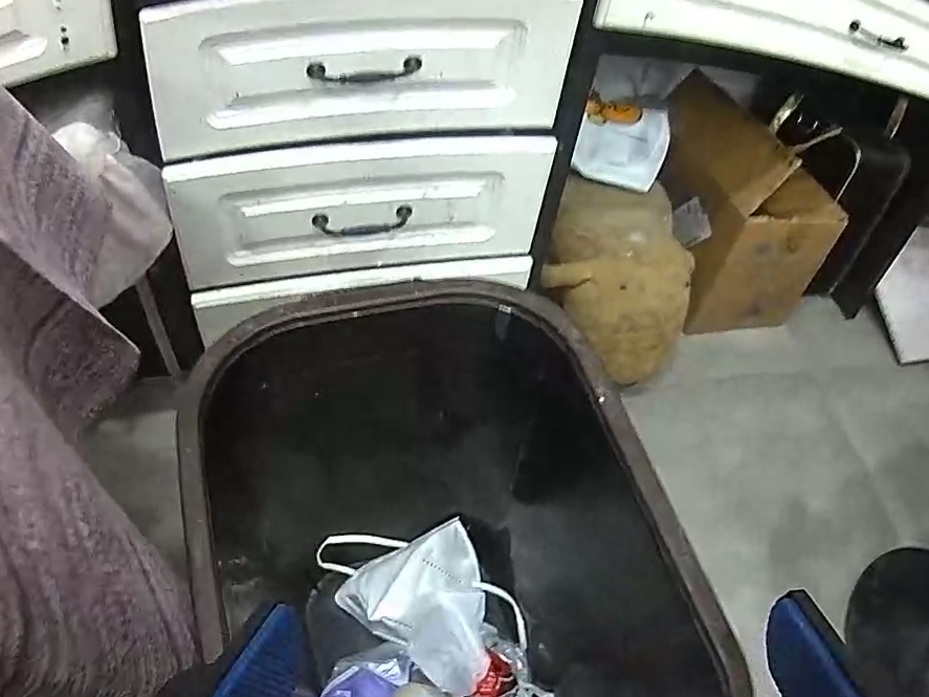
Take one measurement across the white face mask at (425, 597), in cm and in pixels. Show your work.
Physical span ≈ 10.3 cm
Endpoints: (374, 633), (478, 562)
Span in the image = √((478 − 374)² + (633 − 562)²) = 126 px
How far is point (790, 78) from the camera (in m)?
1.067
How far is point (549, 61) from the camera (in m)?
0.599
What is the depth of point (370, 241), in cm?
71.4
